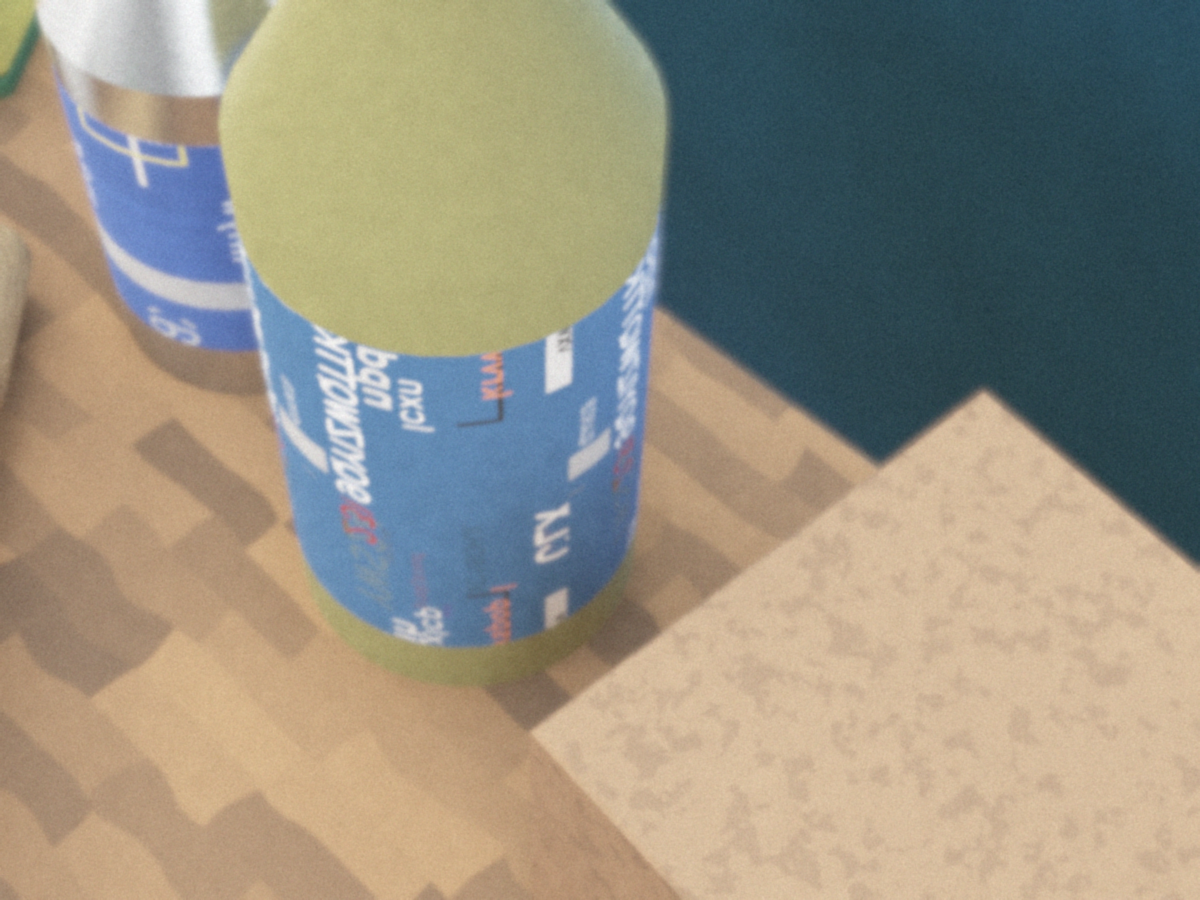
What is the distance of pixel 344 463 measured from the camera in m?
0.301

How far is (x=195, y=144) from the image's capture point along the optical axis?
329 mm

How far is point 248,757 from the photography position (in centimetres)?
34.3

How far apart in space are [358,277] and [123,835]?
0.421ft

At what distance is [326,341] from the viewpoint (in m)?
0.275

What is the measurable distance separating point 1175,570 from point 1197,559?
618 millimetres

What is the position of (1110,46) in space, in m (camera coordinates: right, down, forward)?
(0.193, -0.153, 0.722)

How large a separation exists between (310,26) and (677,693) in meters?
0.105

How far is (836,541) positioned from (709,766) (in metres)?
0.042

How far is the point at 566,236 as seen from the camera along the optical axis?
0.260m

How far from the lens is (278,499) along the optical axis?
37.5 centimetres

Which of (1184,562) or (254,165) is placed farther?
(1184,562)

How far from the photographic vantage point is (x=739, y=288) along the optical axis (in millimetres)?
1003

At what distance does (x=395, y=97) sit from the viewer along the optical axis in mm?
247

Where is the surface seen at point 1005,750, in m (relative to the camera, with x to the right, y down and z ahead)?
(0.057, 0.042, 0.267)

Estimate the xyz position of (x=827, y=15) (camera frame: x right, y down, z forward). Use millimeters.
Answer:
(98, -188, 823)

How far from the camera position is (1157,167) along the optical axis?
0.743 m

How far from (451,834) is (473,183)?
133 mm

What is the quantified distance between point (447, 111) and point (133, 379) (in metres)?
0.165

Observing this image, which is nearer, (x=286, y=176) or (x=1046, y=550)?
(x=286, y=176)
